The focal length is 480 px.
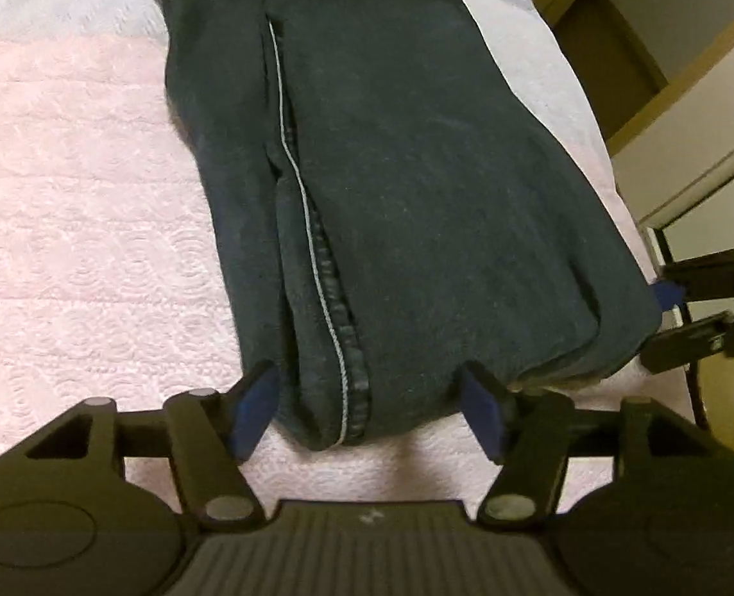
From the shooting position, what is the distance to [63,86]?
0.677 ft

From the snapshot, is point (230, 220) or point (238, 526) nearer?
point (238, 526)

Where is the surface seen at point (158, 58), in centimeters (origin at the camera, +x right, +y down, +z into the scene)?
(-12.3, -13.8, 23.2)

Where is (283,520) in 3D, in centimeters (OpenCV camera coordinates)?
(-1.2, 3.3, 6.4)

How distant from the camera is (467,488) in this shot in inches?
7.76

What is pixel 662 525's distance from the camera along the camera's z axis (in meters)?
0.053

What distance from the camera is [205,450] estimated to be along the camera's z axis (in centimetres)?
8.0

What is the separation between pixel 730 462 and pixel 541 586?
0.042 m

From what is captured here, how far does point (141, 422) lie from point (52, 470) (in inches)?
1.09

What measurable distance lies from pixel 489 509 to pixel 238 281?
141 millimetres

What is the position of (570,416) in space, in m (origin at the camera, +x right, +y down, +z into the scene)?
(0.042, 0.025, 0.090)

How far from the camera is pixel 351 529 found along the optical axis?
0.062 m

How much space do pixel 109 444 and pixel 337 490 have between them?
119 mm

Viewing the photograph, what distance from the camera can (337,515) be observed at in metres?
0.065

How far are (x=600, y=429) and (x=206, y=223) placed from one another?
0.598 ft

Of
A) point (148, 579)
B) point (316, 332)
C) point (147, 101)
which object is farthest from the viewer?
point (147, 101)

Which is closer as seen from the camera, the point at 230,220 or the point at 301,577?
the point at 301,577

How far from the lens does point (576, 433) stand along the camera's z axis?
8.6 cm

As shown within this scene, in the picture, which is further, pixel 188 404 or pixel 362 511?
pixel 188 404

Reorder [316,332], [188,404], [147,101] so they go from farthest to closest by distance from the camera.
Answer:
[147,101], [316,332], [188,404]

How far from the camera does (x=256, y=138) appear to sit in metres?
0.198

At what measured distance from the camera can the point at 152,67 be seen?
229 mm
